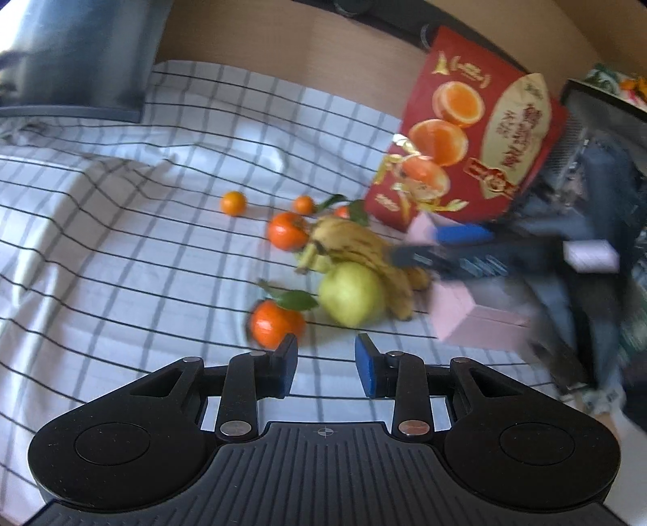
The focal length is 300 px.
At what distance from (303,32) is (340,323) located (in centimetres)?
43.0

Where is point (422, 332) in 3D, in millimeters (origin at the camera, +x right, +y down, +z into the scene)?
(113, 75, 330)

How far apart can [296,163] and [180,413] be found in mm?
430

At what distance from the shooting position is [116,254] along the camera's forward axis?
0.255 m

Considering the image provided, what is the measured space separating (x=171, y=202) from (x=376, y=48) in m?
0.391

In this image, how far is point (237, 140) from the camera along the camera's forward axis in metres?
0.413

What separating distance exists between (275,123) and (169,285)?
313mm

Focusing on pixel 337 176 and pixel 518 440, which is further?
pixel 337 176

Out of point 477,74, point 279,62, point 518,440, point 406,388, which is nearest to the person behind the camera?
point 518,440

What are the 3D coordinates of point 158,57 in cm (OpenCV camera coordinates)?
(-26.8, -34.1, 34.7)

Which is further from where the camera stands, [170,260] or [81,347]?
[170,260]

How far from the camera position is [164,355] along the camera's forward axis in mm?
206

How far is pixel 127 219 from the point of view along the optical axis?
296 millimetres

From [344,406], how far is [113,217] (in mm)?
317

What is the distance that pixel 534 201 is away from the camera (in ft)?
1.645

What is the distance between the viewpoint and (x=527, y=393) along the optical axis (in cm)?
6.5

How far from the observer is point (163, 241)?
29.5 cm

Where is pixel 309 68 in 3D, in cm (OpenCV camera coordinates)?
(-2.4, -31.8, 40.9)

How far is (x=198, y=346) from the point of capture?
8.80 inches

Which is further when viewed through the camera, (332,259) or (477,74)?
(477,74)

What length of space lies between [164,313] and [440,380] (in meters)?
0.227

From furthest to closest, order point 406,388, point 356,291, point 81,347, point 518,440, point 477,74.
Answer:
1. point 477,74
2. point 356,291
3. point 81,347
4. point 406,388
5. point 518,440

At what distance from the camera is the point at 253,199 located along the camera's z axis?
0.420 meters
